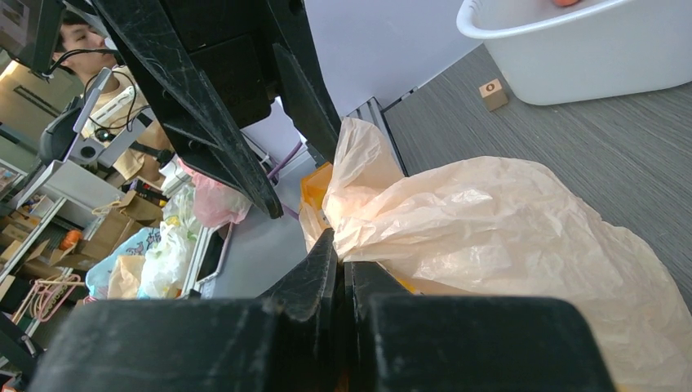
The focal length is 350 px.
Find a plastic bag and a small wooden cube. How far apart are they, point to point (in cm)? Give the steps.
Plastic bag: pixel (476, 228), depth ~ 10.5 cm
Small wooden cube: pixel (494, 95), depth ~ 51.8 cm
Gap in the image plane ~ 23.8 cm
Depth gap = 51.8 - 10.5 = 41.3 cm
Distance = sqrt(gap in the image plane**2 + depth gap**2) = sqrt(23.8**2 + 41.3**2) = 47.7 cm
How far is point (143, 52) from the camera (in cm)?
13.9
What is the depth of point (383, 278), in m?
0.092
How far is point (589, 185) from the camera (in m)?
0.375
